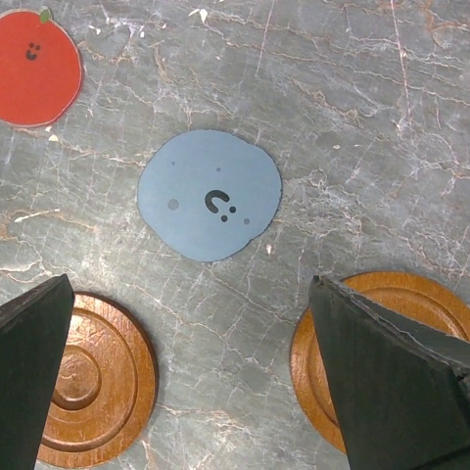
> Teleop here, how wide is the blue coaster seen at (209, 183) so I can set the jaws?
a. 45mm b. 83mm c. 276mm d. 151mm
b.
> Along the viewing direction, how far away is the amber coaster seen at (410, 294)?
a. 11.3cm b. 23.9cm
b.
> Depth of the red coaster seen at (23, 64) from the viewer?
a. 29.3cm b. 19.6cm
a.
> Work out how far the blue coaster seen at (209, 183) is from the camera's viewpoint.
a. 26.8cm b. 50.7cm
a.
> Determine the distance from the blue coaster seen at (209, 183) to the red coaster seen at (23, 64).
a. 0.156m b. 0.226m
a.
